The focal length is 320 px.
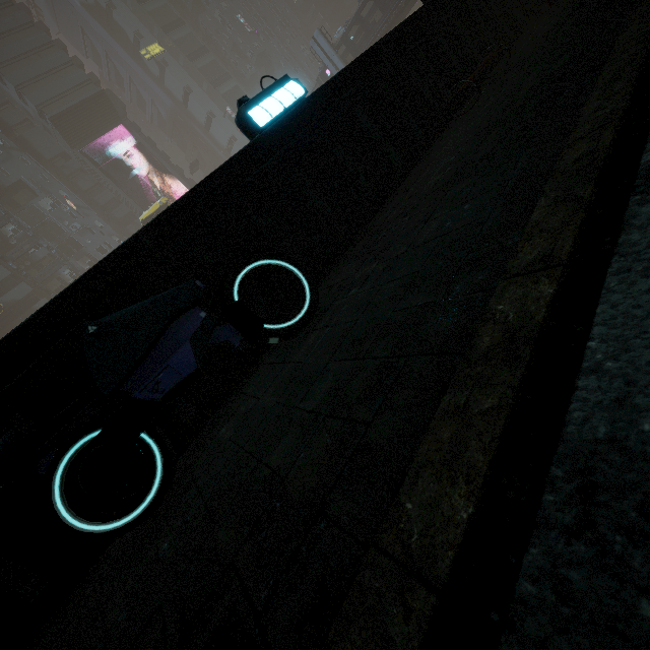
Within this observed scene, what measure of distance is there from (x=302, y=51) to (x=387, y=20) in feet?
153

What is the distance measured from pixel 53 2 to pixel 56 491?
362 feet

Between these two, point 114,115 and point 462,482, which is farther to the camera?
point 114,115

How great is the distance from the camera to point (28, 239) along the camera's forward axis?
45.7 metres

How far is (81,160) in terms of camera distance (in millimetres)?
49406

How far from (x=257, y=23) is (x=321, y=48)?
4115 centimetres

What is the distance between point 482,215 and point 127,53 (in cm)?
9555

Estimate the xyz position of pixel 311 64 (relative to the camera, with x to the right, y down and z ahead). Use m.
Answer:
(-3.17, -60.27, 75.19)

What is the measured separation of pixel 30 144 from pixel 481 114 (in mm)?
67451

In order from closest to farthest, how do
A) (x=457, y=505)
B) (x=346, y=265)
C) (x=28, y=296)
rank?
(x=457, y=505) → (x=346, y=265) → (x=28, y=296)

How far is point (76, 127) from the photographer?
156ft

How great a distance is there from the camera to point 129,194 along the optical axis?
6819 centimetres

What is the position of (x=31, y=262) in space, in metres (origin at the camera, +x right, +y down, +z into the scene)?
(-40.99, -8.74, 45.47)

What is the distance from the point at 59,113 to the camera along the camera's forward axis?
4528cm

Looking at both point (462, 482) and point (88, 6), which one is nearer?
point (462, 482)

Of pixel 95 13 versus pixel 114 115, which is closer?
pixel 114 115

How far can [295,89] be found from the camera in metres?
4.87

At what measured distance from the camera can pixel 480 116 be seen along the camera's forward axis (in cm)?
481

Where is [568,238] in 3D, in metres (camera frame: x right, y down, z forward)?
(1.05, -0.38, 1.40)

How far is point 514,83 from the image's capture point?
4.71 meters

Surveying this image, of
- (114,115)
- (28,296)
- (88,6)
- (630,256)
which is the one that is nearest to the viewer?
(630,256)

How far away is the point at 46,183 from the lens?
47.3 metres

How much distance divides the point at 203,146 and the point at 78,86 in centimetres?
3147
